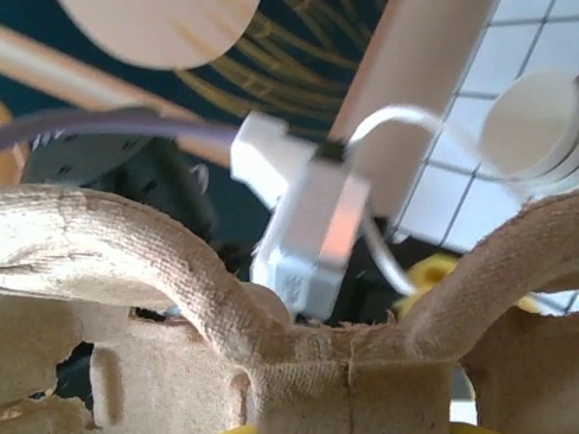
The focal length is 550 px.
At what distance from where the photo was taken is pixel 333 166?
182 millimetres

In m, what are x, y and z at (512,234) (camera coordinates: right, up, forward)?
(0.028, -0.002, 0.067)

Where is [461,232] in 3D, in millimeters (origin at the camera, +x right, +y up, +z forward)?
(206, -19, 644)

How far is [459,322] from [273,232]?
112 mm

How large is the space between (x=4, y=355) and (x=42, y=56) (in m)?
0.609

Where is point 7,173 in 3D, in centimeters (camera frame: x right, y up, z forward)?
(-27.7, 4.2, 57.3)

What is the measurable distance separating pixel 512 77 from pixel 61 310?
662 mm

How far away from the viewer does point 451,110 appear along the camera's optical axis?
74.1 centimetres

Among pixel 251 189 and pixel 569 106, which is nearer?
pixel 569 106

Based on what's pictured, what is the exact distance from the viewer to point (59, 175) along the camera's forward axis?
0.760ft

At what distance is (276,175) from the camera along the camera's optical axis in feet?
0.604

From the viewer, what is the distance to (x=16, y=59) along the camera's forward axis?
62.9 cm

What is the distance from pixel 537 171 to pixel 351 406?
370mm

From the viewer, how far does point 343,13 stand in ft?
2.446

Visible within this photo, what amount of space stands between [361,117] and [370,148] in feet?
0.152

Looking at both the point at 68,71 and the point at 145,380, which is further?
the point at 68,71

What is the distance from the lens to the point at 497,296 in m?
0.066

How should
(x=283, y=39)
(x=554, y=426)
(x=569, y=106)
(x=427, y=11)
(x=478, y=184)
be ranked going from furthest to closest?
1. (x=427, y=11)
2. (x=283, y=39)
3. (x=478, y=184)
4. (x=569, y=106)
5. (x=554, y=426)

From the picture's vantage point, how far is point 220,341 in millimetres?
70

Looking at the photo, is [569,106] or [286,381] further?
[569,106]

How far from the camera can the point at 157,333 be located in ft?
0.338

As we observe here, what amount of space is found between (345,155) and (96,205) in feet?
0.402

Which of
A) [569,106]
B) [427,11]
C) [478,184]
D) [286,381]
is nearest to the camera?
[286,381]
